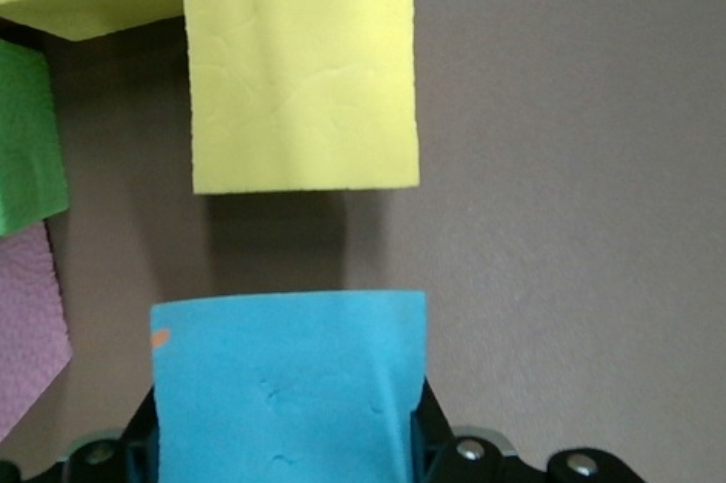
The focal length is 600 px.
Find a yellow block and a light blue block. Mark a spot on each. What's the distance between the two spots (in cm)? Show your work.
Yellow block: at (302, 56), depth ~ 16.1 cm
Light blue block: at (288, 393), depth ~ 12.7 cm
Difference in the image plane ~ 7.8 cm
Depth difference = 16.1 - 12.7 = 3.4 cm
Straight-line distance = sqrt(difference in the image plane**2 + depth difference**2) = sqrt(7.8**2 + 3.4**2) = 8.5 cm
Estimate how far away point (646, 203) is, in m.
0.22
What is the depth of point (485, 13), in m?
0.22
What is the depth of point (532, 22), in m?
0.22
